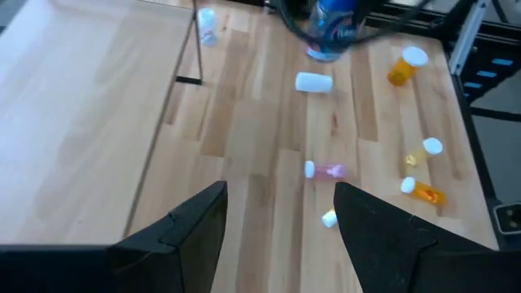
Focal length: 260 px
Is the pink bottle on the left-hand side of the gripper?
No

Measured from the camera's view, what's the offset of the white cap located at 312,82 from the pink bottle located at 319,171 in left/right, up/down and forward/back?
Left: 0.1 cm / up: 15.7 cm / forward: 5.4 cm

